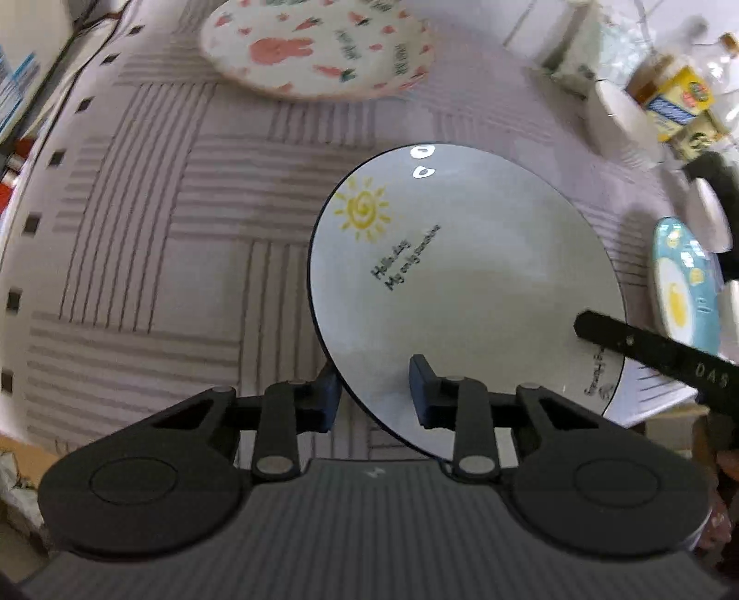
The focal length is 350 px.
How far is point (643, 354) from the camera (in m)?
0.14
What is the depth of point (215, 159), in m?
0.21
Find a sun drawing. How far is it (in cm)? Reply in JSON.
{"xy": [365, 213], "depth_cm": 17.2}
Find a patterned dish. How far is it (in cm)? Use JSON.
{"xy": [286, 49], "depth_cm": 24.2}
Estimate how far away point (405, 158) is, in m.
0.18
